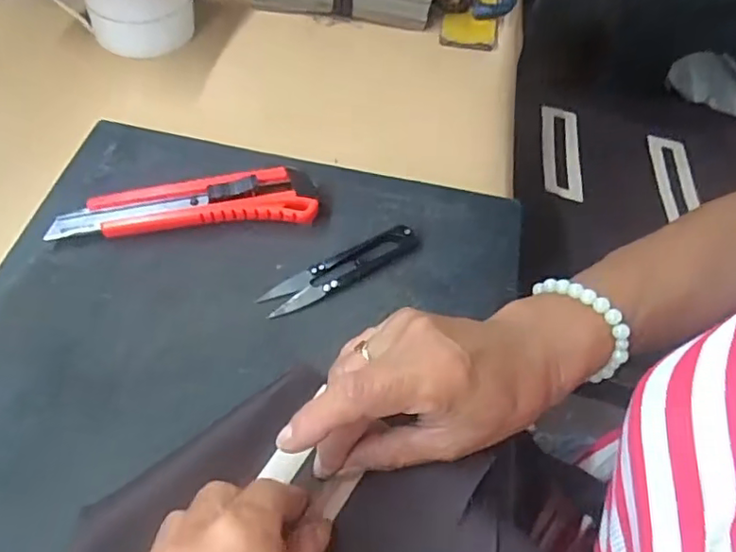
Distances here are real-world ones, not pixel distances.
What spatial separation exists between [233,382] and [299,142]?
0.33 meters

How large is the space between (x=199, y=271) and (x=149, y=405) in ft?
0.27

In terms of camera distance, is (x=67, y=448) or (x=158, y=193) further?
(x=158, y=193)

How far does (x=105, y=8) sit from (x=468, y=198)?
0.31 meters

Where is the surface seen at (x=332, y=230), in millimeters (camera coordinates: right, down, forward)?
(-22, -28, 362)

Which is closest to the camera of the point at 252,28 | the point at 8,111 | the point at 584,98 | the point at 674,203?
the point at 8,111

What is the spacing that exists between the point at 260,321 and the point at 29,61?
30.5 centimetres

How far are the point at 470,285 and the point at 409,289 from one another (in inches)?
1.47

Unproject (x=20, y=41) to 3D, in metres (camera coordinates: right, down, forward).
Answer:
(-0.278, -0.188, 0.449)

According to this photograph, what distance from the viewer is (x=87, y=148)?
37.7 centimetres

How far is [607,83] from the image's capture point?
87.6 cm

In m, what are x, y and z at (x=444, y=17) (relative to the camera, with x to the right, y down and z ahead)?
(0.070, -0.237, 0.540)

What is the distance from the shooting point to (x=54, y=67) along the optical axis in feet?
1.45

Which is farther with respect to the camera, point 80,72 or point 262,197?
point 80,72

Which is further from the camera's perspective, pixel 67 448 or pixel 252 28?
pixel 252 28

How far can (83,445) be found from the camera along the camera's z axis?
0.27 metres

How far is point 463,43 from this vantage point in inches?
20.43

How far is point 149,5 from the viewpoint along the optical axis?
0.43 m

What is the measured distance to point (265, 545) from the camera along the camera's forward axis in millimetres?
190

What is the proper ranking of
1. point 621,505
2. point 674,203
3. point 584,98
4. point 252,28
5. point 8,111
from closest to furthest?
point 621,505, point 8,111, point 252,28, point 674,203, point 584,98

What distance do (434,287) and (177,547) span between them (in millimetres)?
205

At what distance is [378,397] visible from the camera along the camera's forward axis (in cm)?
22.8

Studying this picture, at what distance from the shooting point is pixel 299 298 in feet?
1.08
